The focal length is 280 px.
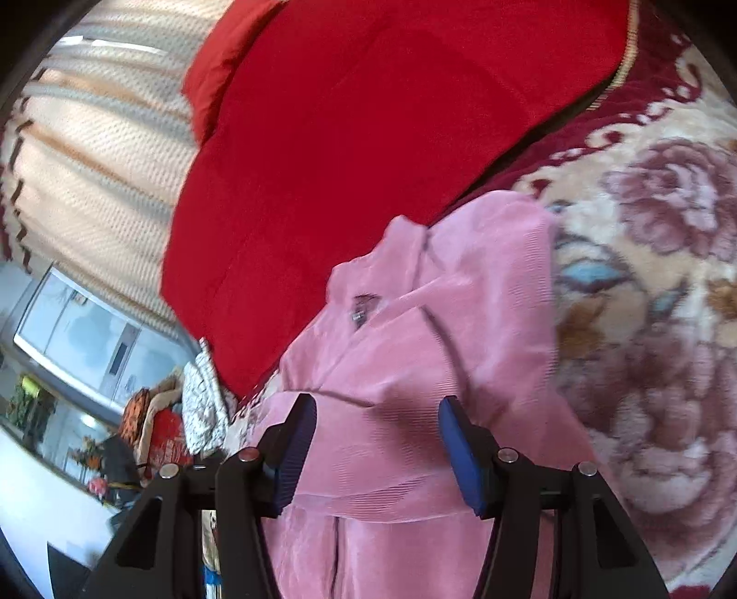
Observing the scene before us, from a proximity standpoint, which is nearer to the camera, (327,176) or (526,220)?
(526,220)

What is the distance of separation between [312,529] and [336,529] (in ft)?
0.159

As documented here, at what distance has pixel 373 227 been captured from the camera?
39.6 cm

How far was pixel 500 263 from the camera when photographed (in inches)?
5.96

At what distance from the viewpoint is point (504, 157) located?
0.273 m

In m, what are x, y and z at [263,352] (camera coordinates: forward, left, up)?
(0.637, 0.261, -0.068)

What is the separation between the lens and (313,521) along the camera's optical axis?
21.3 cm

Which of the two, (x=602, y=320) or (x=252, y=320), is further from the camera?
(x=252, y=320)

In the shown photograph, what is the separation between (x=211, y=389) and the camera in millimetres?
778

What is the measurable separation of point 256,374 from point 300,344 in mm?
359

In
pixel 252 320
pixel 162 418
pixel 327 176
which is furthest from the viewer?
pixel 162 418

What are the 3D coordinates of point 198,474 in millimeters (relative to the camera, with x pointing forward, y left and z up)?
(68, 56, -48)

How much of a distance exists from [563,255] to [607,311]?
57 millimetres

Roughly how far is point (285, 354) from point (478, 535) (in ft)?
1.245

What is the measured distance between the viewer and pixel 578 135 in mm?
178

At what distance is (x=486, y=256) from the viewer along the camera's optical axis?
0.166 m

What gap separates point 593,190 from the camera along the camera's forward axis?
0.487 ft

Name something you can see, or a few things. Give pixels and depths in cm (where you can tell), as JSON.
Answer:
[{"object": "dotted beige curtain", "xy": [92, 152]}, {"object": "window", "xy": [78, 337]}, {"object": "red pillow", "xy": [221, 65]}, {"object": "pink jacket", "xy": [415, 346], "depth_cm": 18.1}]
